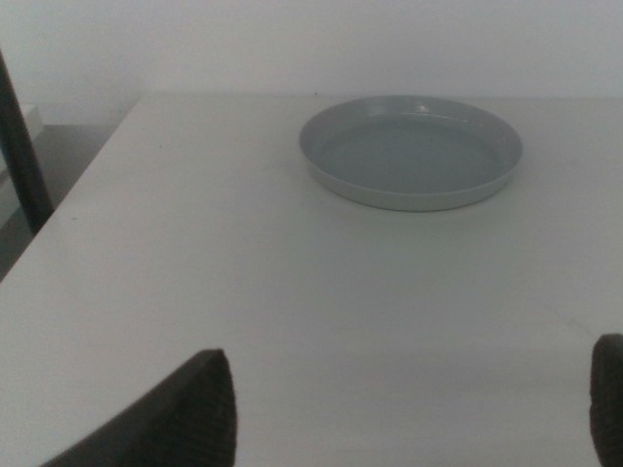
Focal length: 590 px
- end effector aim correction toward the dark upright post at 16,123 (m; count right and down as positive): -0.25, +0.00
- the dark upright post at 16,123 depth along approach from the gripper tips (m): 0.29
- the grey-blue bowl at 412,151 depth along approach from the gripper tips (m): 0.42
